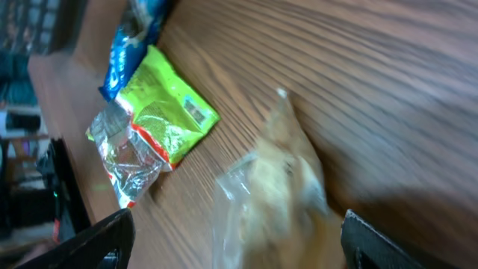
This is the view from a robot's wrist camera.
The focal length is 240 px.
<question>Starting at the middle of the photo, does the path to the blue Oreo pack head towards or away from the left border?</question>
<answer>towards</answer>
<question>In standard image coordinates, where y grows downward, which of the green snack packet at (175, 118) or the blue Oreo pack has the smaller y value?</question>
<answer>the blue Oreo pack</answer>
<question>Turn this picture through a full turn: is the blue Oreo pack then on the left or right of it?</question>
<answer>left</answer>
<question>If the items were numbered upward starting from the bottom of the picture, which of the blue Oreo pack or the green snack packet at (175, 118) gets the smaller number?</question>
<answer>the green snack packet</answer>
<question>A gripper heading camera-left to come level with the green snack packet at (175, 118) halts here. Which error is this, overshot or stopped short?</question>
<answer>stopped short</answer>
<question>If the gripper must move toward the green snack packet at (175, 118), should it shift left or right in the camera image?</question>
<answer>left</answer>
